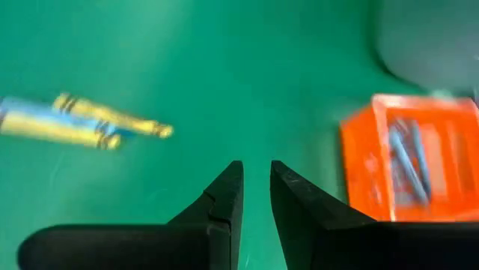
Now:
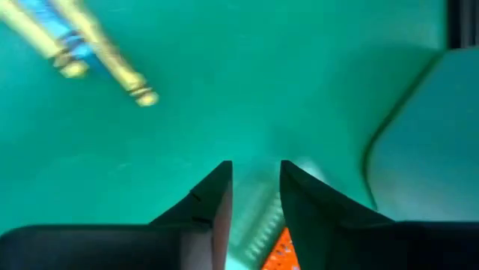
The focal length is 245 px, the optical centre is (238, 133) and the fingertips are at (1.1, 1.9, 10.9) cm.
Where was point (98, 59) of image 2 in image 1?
[121, 128]
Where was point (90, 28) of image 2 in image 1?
[106, 114]
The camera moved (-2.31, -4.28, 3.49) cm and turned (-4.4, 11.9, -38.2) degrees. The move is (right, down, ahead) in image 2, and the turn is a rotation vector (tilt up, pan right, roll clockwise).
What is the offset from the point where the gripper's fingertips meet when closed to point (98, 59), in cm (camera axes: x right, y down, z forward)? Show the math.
In image 1: (121, 128)
Lens distortion: small
Without the rotation = (121, 128) rotated by (4.4, -11.9, 38.2) degrees = (92, 9)
Disparity in y = 9 − 59 = -50 px
Pixels from centre = 9 − 133 = -124 px
Depth = (focal length × move down − pixels from centre × move ahead) ÷ disparity = (245 × (-4.28) − (-124) × 3.49) ÷ (-50) = (-1048.6 − (-432.76)) ÷ (-50) = -615.84 ÷ (-50) = 12.3 cm
Right of the camera = (x − centre x) × depth ÷ focal length = (98 − 238) × 12.3 ÷ 245 = -7.0 cm
Down from the camera = (y − centre y) × depth ÷ focal length = (59 − 133) × 12.3 ÷ 245 = -3.7 cm
From the fingertips = (right, down, depth) − fingertips = (-7.0, -3.7, 12.3) − (1.1, 1.9, 10.9) = (-8.1, -5.6, 1.4) cm
Between the fingers? no
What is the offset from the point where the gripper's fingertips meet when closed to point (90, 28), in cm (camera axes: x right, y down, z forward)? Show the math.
In image 1: (106, 114)
Lens distortion: small
Without the rotation = (106, 114) rotated by (4.4, -11.9, 38.2) degrees = (87, -16)
Disparity in y = -16 − 28 = -44 px
Pixels from centre = -16 − 133 = -149 px
Depth = (focal length × move down − pixels from centre × move ahead) ÷ disparity = (245 × (-4.28) − (-149) × 3.49) ÷ (-44) = (-1048.6 − (-520.01)) ÷ (-44) = -528.59 ÷ (-44) = 12.0 cm
Right of the camera ≈ -7.4 cm
Down from the camera ≈ -5.2 cm
From the fingertips = (right, down, depth) − fingertips = (-7.4, -5.2, 12.0) − (1.1, 1.9, 10.9) = (-8.5, -7.1, 1.1) cm
Between the fingers? no
